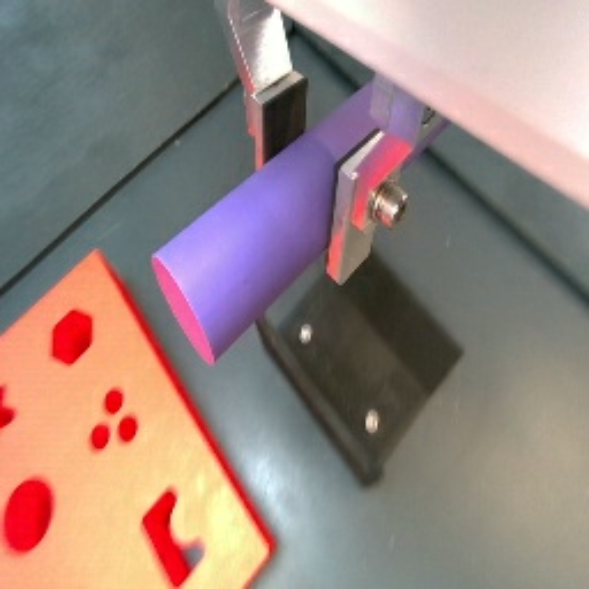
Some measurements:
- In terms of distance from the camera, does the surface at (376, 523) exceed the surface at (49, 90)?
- nope
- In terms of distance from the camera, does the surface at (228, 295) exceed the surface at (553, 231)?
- nope
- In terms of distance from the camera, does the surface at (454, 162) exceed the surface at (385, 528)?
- yep
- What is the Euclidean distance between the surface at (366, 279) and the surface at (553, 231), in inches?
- approx. 6.6 in
